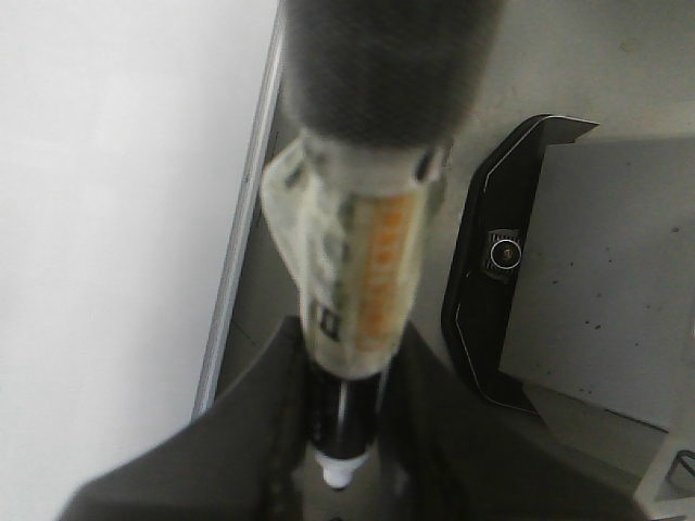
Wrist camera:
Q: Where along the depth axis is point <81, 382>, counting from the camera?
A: Around 33.9 centimeters.
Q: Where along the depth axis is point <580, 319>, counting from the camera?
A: Around 66.6 centimeters.
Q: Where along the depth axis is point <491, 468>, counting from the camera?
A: Around 6.7 centimeters.
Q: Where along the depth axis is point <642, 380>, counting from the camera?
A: Around 54.9 centimeters.
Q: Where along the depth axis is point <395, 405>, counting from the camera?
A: Around 9.4 centimeters.
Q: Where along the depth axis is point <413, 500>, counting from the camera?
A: Around 8.0 centimeters.
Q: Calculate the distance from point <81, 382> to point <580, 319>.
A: Around 56.1 centimeters, point to point.
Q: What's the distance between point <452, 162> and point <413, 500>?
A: About 103.6 centimeters, straight-line.
